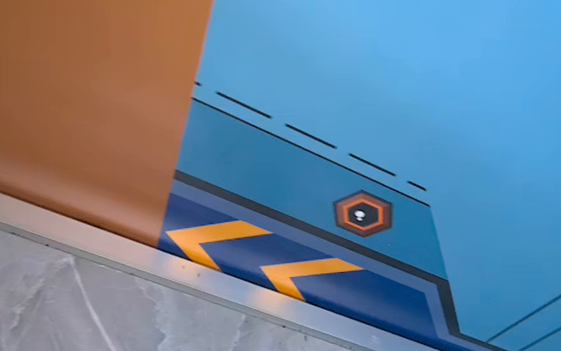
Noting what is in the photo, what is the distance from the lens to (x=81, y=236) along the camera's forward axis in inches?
14.24

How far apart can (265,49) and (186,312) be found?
0.199 metres

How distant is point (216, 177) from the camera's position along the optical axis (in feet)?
1.046

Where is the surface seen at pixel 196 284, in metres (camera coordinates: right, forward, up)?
(-0.067, 0.366, -0.085)

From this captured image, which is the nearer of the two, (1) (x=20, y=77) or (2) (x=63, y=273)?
(1) (x=20, y=77)

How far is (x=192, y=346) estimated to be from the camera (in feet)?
1.068

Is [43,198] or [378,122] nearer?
[378,122]

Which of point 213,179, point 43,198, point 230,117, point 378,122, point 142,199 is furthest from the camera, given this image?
point 43,198

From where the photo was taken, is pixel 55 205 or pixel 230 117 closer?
pixel 230 117

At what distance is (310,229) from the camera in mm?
335

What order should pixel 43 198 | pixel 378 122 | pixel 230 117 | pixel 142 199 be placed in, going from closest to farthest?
pixel 378 122, pixel 230 117, pixel 142 199, pixel 43 198

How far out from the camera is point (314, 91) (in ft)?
0.832

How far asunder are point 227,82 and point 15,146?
17.7 cm

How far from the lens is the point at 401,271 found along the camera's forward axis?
348 millimetres

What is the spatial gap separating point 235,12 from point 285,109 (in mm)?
58

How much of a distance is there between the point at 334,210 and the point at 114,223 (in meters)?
0.185

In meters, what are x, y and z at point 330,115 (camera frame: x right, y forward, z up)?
(0.032, 0.262, 0.033)

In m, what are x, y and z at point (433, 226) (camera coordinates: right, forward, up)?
(0.114, 0.306, -0.035)

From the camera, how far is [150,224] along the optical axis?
371 mm

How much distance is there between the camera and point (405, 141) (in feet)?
0.858

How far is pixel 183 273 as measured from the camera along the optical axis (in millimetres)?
371

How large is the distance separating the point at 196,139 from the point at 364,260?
0.522 feet

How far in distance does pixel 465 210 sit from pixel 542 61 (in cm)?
11.1
